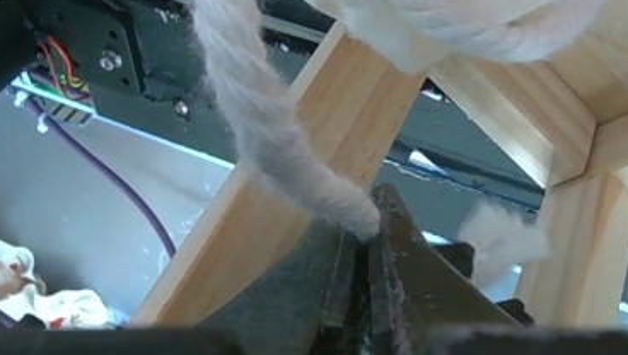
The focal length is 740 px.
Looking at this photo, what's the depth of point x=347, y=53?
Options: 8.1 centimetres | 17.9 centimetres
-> 17.9 centimetres
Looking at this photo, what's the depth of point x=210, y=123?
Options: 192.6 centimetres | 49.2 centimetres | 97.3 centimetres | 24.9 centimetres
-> 49.2 centimetres
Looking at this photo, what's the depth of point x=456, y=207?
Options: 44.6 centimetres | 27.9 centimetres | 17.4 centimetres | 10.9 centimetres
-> 44.6 centimetres
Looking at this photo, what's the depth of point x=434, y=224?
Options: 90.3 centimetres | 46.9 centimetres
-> 46.9 centimetres
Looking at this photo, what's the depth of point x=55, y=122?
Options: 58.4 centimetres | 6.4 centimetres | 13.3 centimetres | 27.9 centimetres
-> 58.4 centimetres
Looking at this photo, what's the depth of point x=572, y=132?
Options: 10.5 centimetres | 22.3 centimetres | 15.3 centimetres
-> 22.3 centimetres
